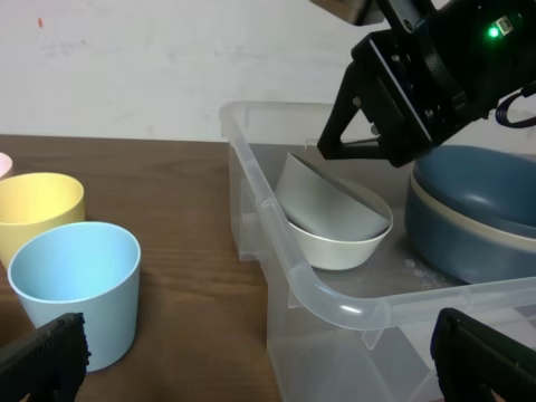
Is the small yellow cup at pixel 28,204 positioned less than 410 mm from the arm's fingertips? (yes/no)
yes
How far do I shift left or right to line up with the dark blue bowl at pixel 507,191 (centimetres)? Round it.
right 29 cm
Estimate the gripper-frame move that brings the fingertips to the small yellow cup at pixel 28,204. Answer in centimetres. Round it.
left 19 cm, down 7 cm and forward 21 cm
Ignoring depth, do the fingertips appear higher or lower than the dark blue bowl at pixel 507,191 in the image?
lower
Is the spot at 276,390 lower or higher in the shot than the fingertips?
lower
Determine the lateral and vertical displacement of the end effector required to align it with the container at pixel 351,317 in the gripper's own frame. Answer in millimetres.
right 42 mm and down 37 mm
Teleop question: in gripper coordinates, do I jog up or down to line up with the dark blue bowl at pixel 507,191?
down
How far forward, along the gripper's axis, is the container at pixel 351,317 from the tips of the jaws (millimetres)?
43 mm
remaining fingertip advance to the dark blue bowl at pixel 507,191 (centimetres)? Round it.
31 cm
